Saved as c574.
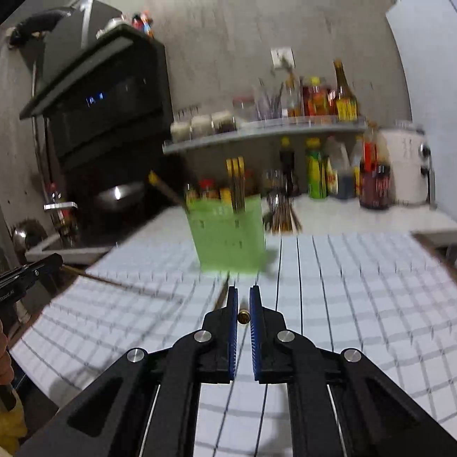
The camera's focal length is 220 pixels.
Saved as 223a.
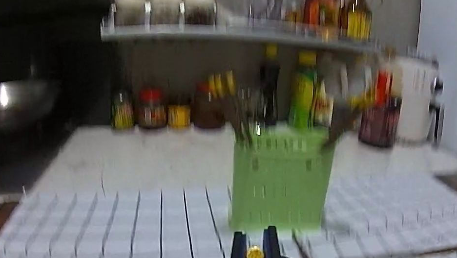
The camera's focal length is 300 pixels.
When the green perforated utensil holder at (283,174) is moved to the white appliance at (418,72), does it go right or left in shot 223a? Right.
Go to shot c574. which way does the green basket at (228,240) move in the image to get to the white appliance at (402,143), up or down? Up.
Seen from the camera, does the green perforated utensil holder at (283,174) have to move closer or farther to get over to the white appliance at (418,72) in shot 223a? Farther.
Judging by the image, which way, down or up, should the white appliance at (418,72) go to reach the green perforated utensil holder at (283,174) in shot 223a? Down.
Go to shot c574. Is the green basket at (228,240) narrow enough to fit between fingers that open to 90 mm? No.
